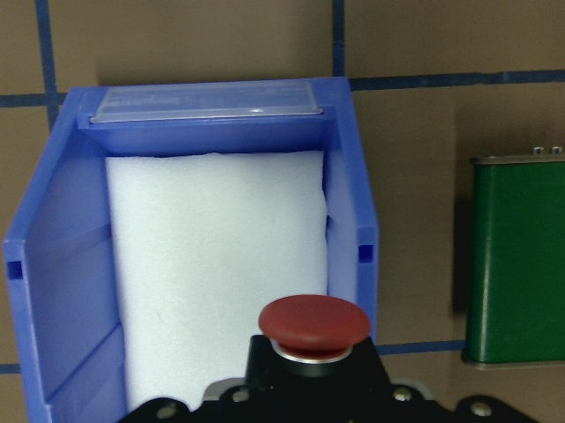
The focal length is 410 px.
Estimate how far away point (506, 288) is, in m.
0.305
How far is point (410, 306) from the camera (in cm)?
37.7
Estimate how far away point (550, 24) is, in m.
0.342
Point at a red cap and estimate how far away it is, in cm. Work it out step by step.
Pixel: (313, 322)
Edge pixels: (259, 326), (369, 326)
Span in the image = 369 - 259 = 110 px
Real span ~ 4.0 cm
Distance = focal length * real span / span in the image = 410 * 4.0 / 110 = 14.9 cm
